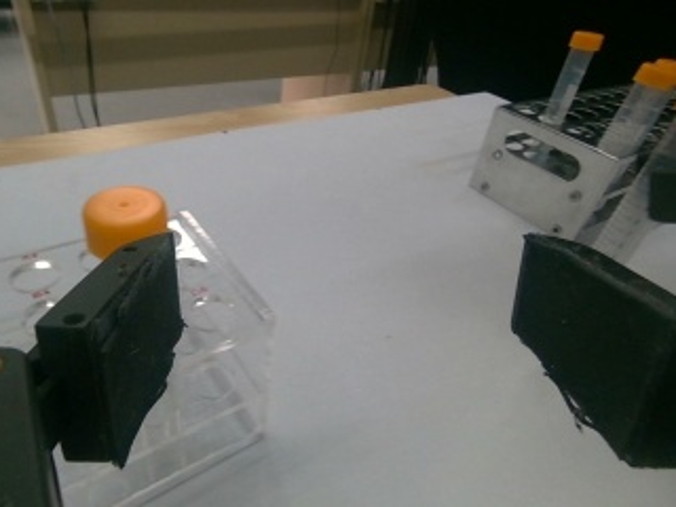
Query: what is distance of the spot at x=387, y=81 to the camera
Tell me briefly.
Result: The distance from the camera to the spot at x=387, y=81 is 63.0 in.
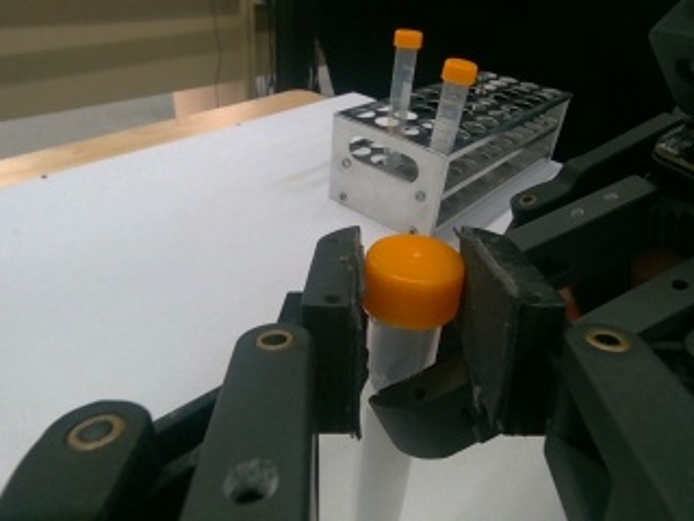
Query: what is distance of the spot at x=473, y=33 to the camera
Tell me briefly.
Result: The distance from the camera to the spot at x=473, y=33 is 43.1 in.
